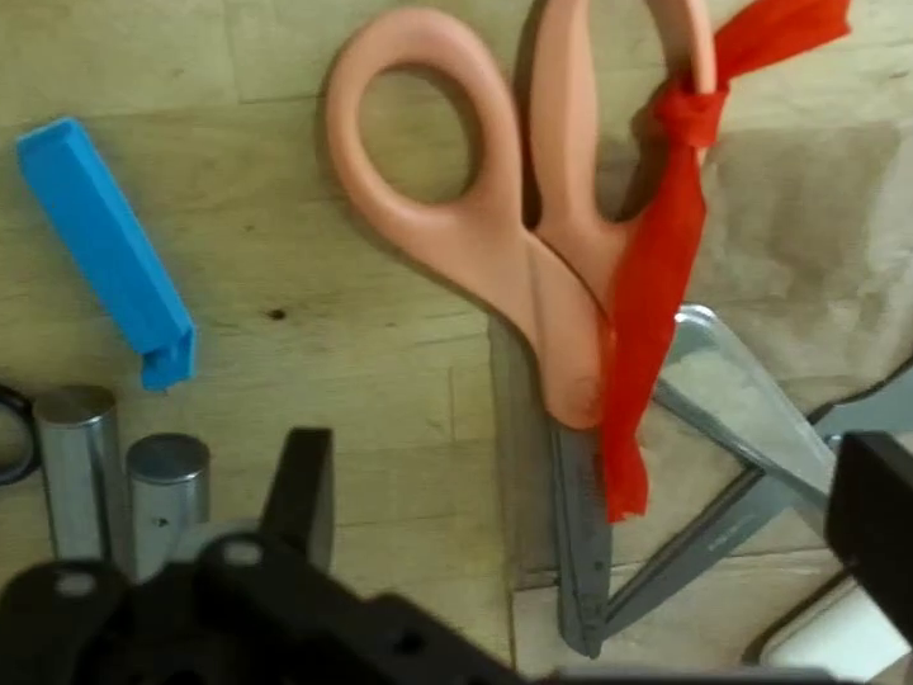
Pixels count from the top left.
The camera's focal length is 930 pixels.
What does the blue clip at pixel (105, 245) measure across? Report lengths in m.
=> 0.017 meters
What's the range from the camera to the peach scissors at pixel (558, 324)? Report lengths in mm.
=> 223 millimeters
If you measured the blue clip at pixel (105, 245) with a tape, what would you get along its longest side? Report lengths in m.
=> 0.063 meters
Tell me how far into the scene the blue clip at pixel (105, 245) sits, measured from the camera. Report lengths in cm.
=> 20.3 centimeters
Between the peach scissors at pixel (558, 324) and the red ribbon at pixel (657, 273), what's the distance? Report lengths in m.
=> 0.026 meters
